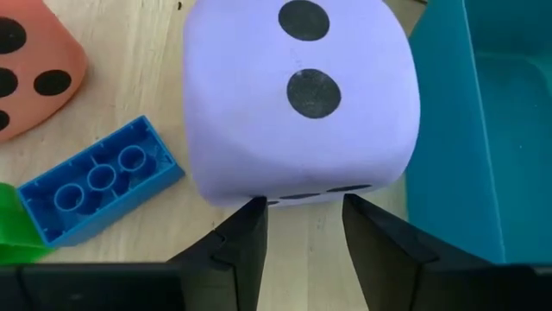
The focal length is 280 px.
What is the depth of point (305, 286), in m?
0.14
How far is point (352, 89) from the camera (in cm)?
8.6
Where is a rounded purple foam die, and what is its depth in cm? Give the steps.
Position in the image: (302, 99)
Edge pixels: (185, 102), (418, 102)
Size in the image = 418 - 185 = 233 px
Real size ~ 7.4 cm
Distance from the camera = focal length * real size / size in the image = 280 * 7.4 / 233 = 8.9 cm
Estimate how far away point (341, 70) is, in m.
0.09
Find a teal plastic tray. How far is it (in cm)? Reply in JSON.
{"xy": [479, 169], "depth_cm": 10.5}
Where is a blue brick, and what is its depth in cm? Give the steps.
Position in the image: (81, 195)
Edge pixels: (81, 151), (119, 217)
Size in the image = sqrt((119 - 81)**2 + (217 - 151)**2) = 76 px
Real size ~ 3.6 cm
Distance from the camera = focal length * real size / size in the image = 280 * 3.6 / 76 = 13.3 cm
